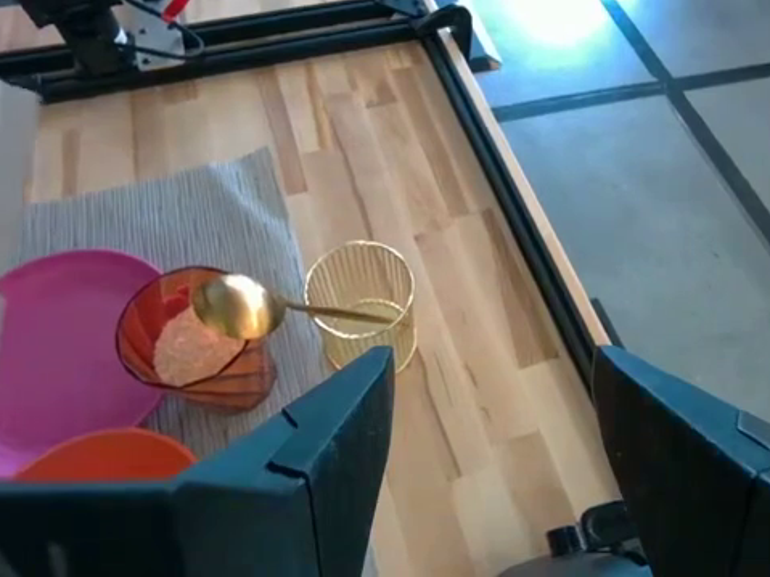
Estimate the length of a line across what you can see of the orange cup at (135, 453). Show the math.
True size: about 9.6 cm
Opposite edges: (40, 457), (189, 452)
Size in pixels = sqrt((189 - 40)^2 + (457 - 452)^2) = 149 px
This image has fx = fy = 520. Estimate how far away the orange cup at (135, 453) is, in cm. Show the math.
Distance from the camera = focal length * true size / size in pixels = 520 * 9.6 / 149 = 33.5 cm
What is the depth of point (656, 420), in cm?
8.2
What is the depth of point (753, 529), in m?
0.062
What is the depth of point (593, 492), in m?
0.422
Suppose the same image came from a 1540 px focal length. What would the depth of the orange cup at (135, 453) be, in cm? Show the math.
Distance from the camera = focal length * true size / size in pixels = 1540 * 9.6 / 149 = 99.2 cm
